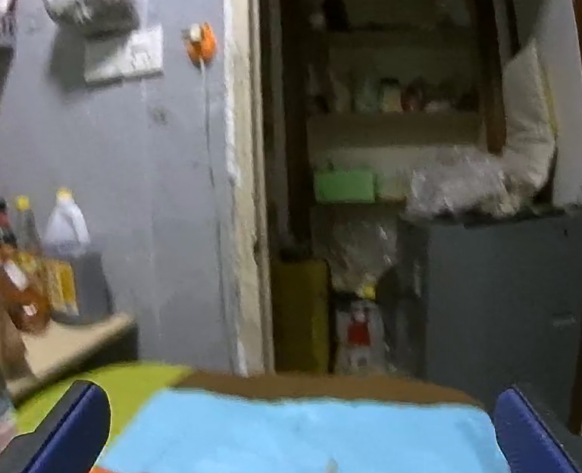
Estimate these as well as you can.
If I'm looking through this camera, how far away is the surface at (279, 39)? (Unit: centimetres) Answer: 196 cm
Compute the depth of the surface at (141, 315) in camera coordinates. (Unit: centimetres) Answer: 86 cm
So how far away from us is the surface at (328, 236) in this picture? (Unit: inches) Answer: 81 in
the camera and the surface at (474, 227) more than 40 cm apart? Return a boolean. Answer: true
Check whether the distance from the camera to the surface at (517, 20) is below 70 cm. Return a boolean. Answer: false
